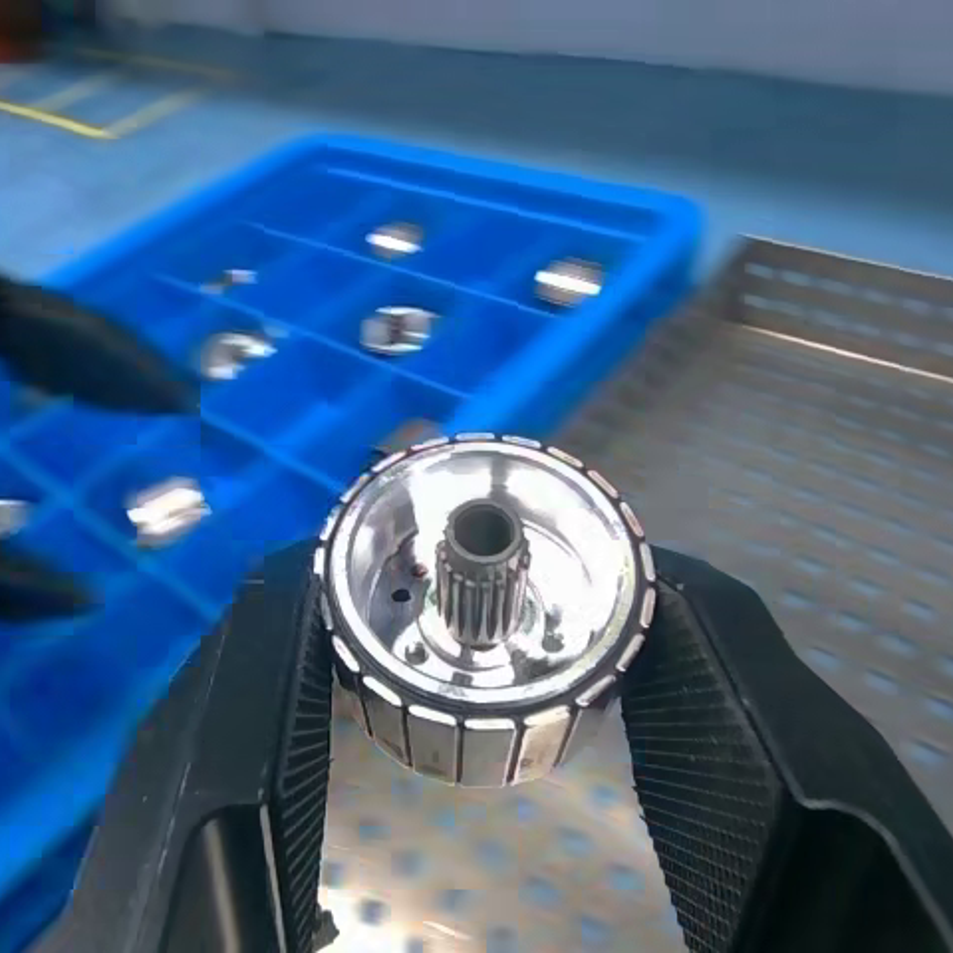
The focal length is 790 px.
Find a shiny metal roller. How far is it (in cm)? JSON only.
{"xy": [481, 598], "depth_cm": 7.9}
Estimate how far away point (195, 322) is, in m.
0.364
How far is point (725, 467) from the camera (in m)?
0.304
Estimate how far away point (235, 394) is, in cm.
32.6
